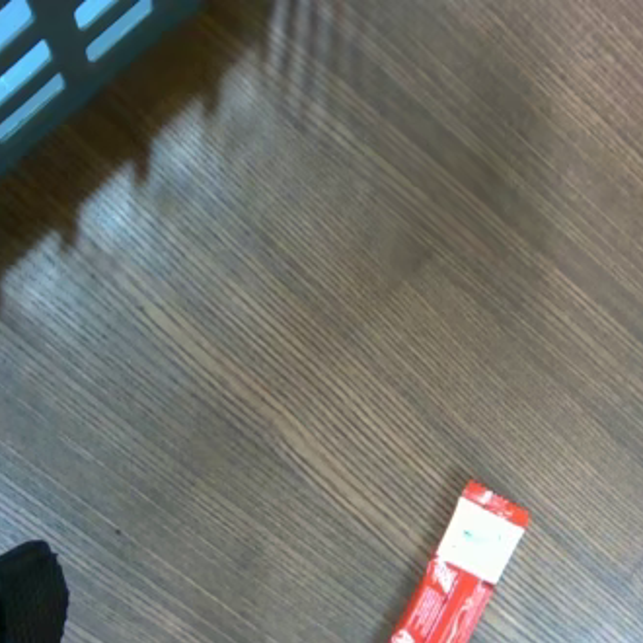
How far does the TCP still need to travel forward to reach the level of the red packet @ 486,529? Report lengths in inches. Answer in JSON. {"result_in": 5.1}
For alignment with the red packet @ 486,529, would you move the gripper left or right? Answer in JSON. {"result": "right"}
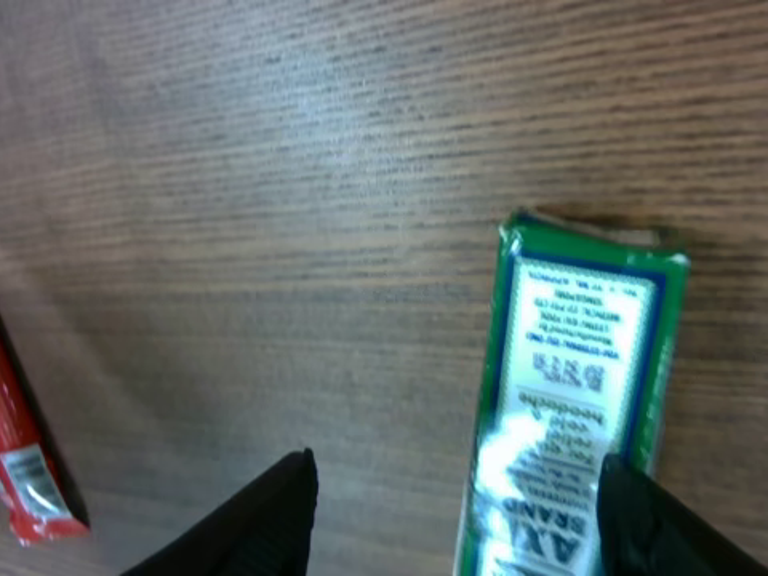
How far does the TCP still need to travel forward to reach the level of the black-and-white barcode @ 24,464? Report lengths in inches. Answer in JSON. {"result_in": 3.1}
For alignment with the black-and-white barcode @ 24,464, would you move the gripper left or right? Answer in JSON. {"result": "left"}
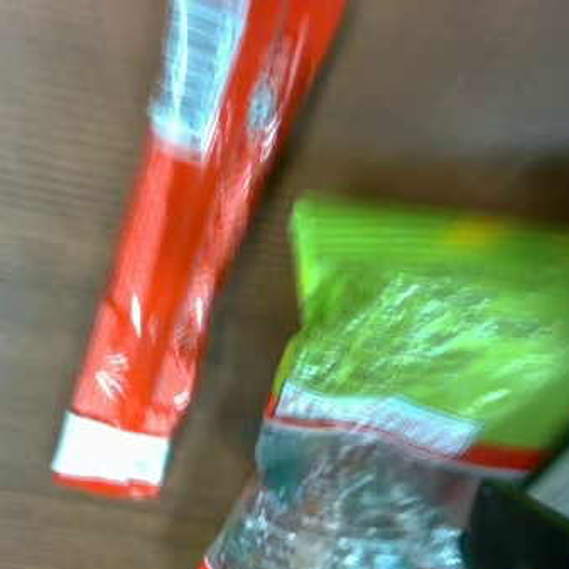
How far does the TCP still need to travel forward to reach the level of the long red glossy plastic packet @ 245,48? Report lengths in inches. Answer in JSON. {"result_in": 2.1}
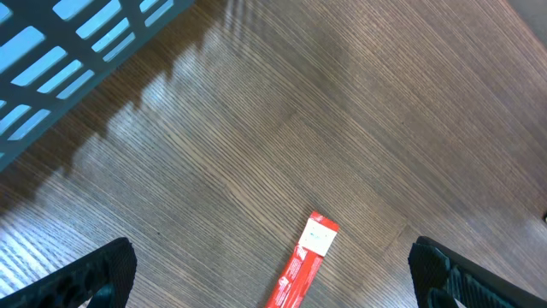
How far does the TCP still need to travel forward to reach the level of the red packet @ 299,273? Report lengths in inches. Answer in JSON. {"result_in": 4.3}
